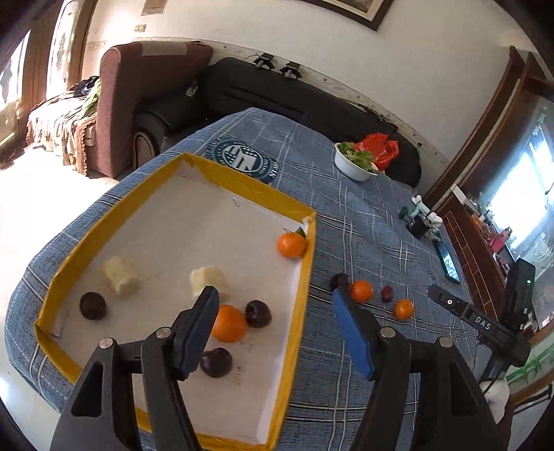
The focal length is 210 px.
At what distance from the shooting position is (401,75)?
1.108m

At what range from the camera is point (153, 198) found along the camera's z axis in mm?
252

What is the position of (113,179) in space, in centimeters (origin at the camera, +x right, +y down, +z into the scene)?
(-113.1, -37.6, 113.1)

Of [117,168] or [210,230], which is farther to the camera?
[117,168]

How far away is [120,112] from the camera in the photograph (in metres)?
0.826

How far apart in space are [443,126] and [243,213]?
200.9 centimetres

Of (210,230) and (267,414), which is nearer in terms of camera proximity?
(267,414)

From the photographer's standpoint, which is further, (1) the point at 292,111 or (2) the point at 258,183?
(1) the point at 292,111

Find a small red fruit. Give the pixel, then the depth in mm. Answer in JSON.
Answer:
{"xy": [386, 294], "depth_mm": 301}

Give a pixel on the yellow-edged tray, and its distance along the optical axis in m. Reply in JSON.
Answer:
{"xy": [305, 274], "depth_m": 0.242}

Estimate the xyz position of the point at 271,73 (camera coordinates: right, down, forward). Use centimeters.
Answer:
(-3.7, -116.2, 123.1)

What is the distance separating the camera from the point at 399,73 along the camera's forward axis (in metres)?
1.102

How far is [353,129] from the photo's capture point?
133.4 centimetres

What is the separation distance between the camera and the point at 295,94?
1258 mm

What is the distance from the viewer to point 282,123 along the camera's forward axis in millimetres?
612

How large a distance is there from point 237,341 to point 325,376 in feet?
0.368

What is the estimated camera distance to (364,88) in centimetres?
128.4

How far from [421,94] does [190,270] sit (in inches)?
77.63

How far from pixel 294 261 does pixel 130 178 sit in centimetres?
27.9
